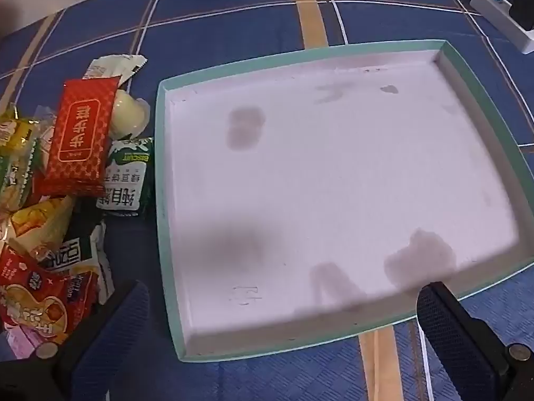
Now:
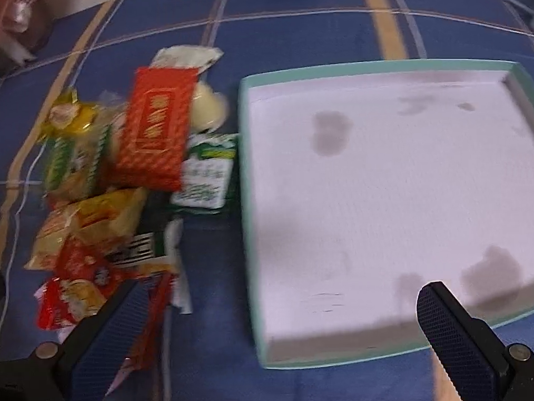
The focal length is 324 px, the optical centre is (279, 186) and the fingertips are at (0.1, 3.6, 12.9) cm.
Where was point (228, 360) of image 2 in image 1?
[151, 355]
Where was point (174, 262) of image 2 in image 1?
[99, 263]
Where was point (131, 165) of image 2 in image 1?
[57, 175]
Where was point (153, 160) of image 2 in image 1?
[76, 169]
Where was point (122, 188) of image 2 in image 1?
[52, 198]
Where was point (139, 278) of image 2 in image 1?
[68, 281]
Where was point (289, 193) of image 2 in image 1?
[205, 190]
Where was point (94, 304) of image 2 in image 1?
[27, 306]
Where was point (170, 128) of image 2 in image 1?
[92, 137]
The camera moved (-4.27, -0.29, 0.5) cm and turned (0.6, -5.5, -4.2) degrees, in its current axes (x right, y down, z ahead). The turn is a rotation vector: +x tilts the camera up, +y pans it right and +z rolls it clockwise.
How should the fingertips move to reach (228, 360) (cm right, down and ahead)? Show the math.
Match in image 1: (151, 355)
Lens distortion: too large to triangulate
Depth by eye ≈ 19.9 cm
Right of the camera ≈ -3.5 cm
Down from the camera ≈ 12.0 cm
From the fingertips = (right, down, depth) - fingertips = (-3.5, 12.0, 19.9) - (0.1, 3.6, 12.9) = (-3.6, 8.4, 7.0) cm
If I closed now, would that point be between the fingertips? no
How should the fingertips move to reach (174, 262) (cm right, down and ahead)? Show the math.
Match in image 1: (99, 263)
Lens distortion: too large to triangulate
Depth by eye ≈ 20.8 cm
Right of the camera ≈ -7.2 cm
Down from the camera ≈ 5.2 cm
From the fingertips = (right, down, depth) - fingertips = (-7.2, 5.2, 20.8) - (0.1, 3.6, 12.9) = (-7.3, 1.6, 7.9) cm
If I closed now, would that point be between the fingertips? no
